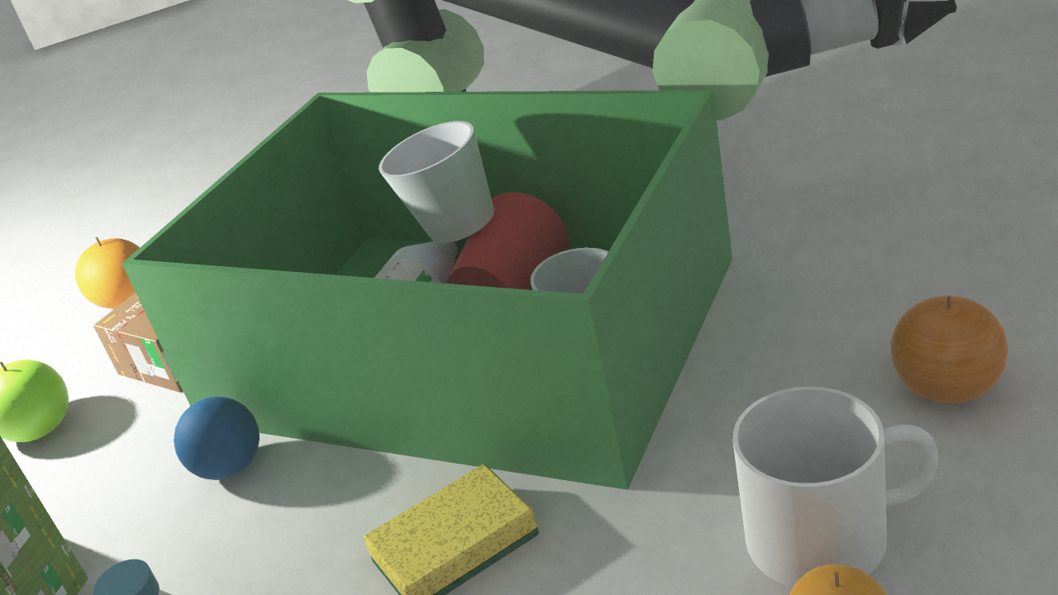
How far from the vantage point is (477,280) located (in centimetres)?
96.0

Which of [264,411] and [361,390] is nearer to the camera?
[361,390]

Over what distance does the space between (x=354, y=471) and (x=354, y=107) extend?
1.247ft

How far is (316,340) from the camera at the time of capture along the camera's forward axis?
2.786ft

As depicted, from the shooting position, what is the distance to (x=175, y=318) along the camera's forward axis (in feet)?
2.962

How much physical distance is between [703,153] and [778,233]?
0.538 feet

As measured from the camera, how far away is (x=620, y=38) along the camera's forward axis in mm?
1001

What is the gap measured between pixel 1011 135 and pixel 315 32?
1.086 m

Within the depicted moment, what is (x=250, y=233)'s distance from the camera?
1.016 metres

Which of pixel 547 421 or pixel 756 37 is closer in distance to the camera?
pixel 547 421

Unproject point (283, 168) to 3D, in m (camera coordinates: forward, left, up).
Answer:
(1.052, 0.230, 0.122)

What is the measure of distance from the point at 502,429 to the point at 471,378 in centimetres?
4.9

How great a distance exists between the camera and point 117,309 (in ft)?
3.451

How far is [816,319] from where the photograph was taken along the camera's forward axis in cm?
93.0

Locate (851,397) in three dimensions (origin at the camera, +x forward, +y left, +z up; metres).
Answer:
(0.710, -0.205, -0.063)

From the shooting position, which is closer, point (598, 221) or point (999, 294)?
point (999, 294)

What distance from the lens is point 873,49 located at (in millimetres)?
1326
